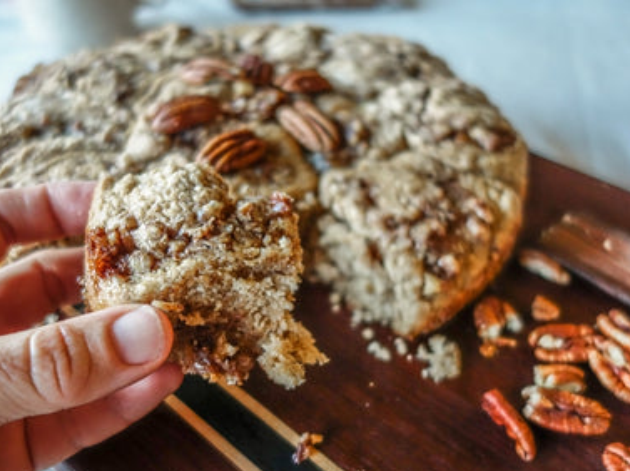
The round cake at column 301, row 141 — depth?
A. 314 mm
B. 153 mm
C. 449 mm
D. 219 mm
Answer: A
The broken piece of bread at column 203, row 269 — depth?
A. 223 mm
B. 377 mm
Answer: A
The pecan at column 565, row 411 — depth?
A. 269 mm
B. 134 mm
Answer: A
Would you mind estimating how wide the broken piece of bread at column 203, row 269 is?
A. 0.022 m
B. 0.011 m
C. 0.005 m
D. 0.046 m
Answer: D
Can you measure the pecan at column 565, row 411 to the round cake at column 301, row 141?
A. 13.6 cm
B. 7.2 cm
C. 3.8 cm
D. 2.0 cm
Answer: A
